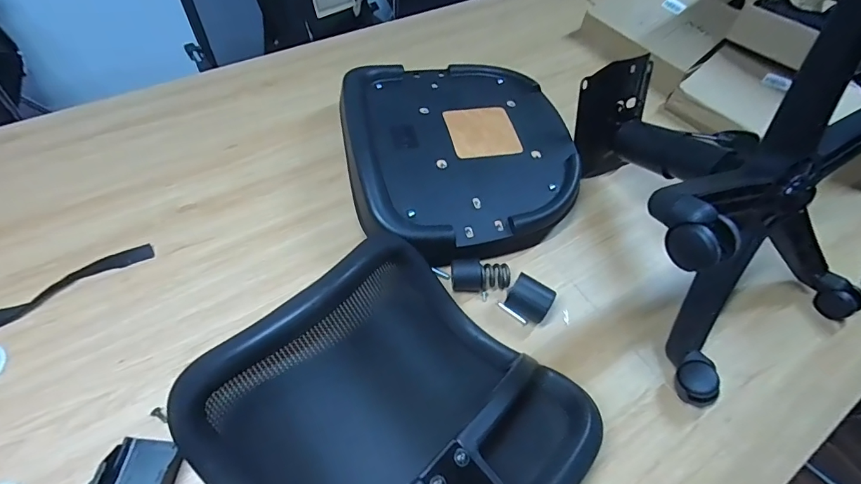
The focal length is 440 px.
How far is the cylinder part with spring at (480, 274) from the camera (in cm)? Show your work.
Endpoints: (450, 276), (510, 276)
Actual size ~ 9.6 cm
Apparent size = 510 - 450 = 60 px
Distance = focal length * actual size / apparent size = 440 * 9.6 / 60 = 70.4 cm
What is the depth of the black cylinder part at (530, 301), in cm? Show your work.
Endpoints: (541, 283), (515, 318)
Actual size ~ 6.8 cm
Apparent size = sqrt((541 - 515)**2 + (318 - 283)**2) = 44 px
Distance = focal length * actual size / apparent size = 440 * 6.8 / 44 = 68.0 cm
